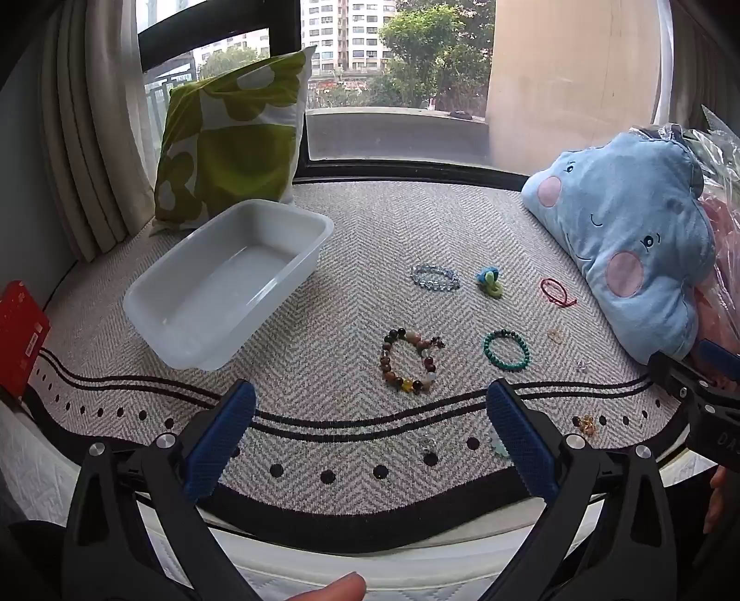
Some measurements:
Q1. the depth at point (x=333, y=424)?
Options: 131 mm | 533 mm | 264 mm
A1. 264 mm

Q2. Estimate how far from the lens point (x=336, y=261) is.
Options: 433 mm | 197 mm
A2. 433 mm

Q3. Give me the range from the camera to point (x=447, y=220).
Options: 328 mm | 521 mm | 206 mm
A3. 521 mm

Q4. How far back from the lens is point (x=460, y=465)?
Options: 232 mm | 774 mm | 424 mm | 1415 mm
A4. 232 mm

